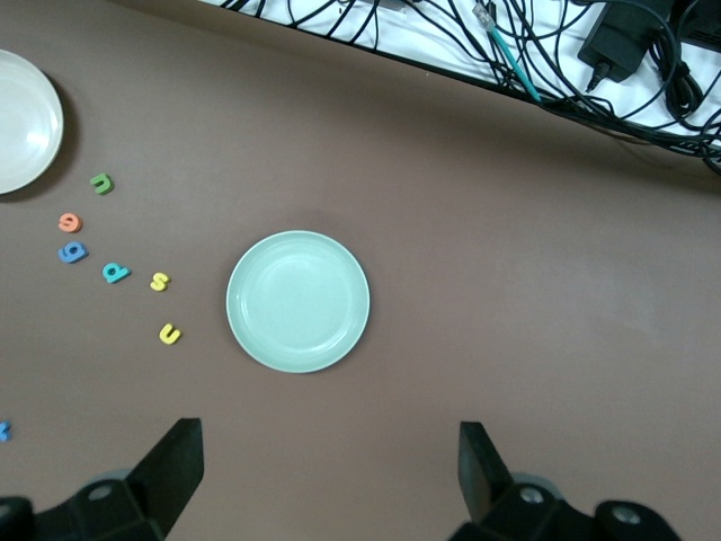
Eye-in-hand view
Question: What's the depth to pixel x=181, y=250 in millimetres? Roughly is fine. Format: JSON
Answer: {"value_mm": 624}

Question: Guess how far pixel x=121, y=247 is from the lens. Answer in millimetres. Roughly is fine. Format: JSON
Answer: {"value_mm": 618}

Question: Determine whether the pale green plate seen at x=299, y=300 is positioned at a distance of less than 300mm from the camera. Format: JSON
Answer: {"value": false}

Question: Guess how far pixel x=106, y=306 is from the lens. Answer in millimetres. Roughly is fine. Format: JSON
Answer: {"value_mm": 616}

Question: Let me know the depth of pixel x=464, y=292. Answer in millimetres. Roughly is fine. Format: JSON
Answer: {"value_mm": 650}

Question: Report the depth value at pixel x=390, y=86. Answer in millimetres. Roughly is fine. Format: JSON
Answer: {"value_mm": 647}

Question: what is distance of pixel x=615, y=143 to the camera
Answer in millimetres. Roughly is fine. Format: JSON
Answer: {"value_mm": 669}

